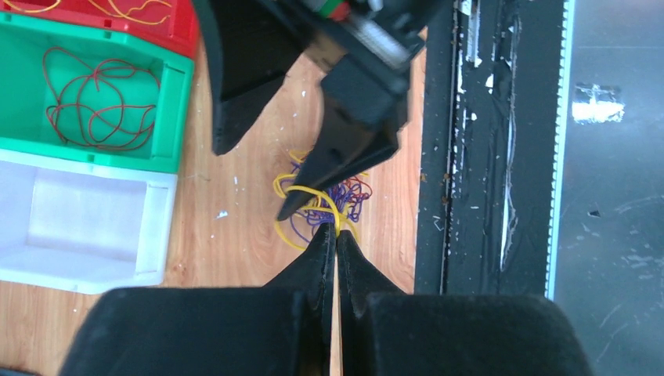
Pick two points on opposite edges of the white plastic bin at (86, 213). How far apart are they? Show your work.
Actual size ≈ 11.8 cm
Edges: (71, 289), (89, 164)
Size in the image = sqrt((89 - 71)^2 + (289 - 164)^2) = 126 px
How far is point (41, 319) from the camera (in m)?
0.390
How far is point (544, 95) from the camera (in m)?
0.386
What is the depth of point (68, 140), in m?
0.373
